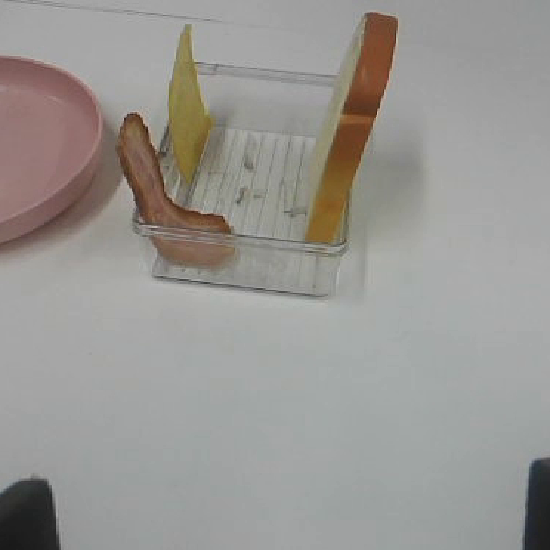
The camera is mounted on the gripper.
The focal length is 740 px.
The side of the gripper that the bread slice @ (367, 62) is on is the right.
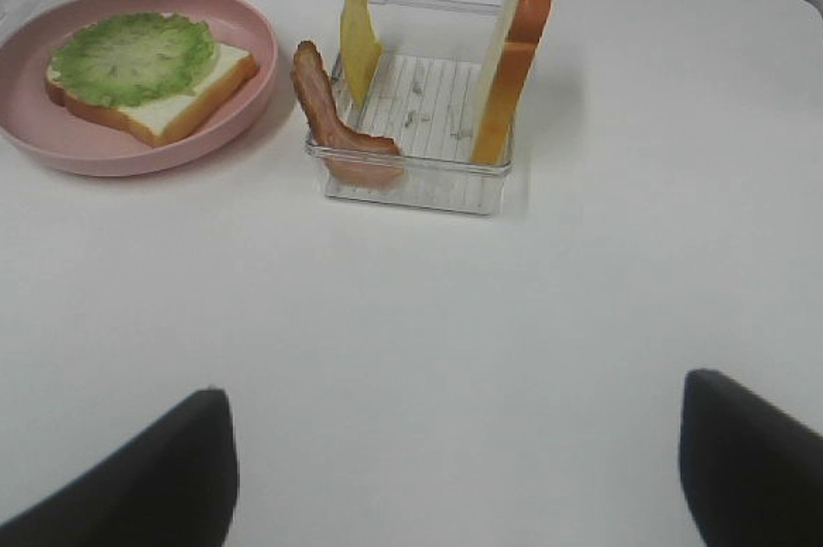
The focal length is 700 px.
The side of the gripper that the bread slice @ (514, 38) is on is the right.
